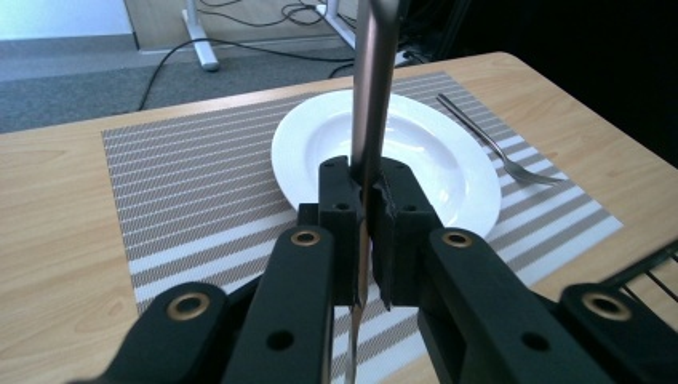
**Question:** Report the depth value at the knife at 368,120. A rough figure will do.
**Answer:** 9 centimetres

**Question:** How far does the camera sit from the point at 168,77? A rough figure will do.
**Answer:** 140 centimetres

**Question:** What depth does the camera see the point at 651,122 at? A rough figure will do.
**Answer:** 93 centimetres

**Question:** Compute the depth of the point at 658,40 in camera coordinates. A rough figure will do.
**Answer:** 91 centimetres

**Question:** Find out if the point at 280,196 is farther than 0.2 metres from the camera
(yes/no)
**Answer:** yes

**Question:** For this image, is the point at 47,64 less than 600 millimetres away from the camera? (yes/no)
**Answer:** no

